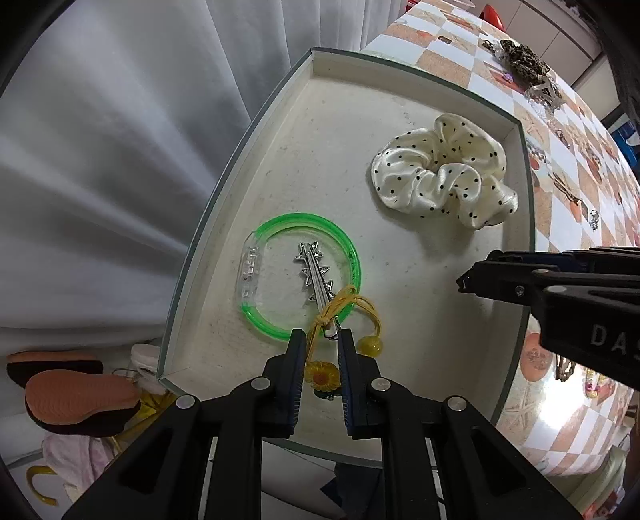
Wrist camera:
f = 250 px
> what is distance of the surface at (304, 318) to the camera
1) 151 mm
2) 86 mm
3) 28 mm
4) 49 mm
1
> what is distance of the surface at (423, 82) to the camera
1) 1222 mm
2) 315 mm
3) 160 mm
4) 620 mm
3
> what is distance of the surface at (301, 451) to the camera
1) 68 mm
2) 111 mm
2
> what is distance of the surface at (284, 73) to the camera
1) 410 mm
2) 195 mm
1
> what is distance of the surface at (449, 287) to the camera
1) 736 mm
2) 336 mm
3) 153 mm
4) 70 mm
3
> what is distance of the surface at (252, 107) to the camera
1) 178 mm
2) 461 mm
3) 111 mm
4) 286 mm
2
